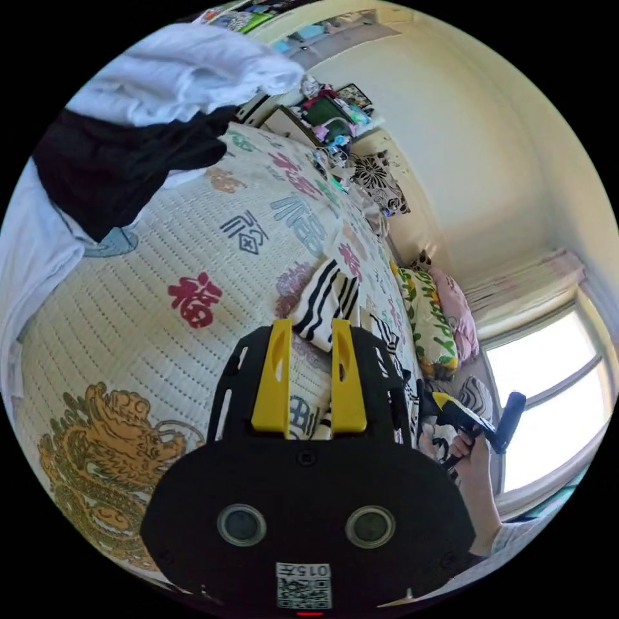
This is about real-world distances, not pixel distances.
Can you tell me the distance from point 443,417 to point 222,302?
3.526 feet

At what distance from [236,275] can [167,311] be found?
82 mm

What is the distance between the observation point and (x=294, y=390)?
194mm

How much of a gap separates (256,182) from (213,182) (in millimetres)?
104

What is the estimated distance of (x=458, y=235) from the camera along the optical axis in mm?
1524

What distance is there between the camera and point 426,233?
160.1 centimetres

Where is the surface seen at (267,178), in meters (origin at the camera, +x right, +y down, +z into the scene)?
(-0.094, -0.274, 0.297)

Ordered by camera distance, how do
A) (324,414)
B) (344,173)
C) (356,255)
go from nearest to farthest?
(324,414) < (356,255) < (344,173)

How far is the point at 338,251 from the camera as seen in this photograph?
0.449 metres

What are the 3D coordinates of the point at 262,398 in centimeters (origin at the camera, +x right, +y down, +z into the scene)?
(-2.1, 3.5, 6.9)

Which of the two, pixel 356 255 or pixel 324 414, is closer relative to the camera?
pixel 324 414

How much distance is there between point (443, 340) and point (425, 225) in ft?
4.234

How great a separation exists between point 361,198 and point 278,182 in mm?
1006

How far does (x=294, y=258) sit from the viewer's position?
276 mm

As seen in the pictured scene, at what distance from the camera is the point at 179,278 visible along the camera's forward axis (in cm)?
12.8

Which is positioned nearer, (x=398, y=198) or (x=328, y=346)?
(x=328, y=346)

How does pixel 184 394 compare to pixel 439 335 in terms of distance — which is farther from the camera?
pixel 439 335

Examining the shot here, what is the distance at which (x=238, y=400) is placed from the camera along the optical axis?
0.067 meters

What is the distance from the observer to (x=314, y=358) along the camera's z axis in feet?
0.776

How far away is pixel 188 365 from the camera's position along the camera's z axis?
11.7 cm

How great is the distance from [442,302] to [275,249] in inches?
56.96

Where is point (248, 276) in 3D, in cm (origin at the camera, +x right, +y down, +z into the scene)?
(-7.3, -4.3, 19.2)

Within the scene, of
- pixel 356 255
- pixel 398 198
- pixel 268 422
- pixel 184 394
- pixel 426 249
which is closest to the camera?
pixel 268 422
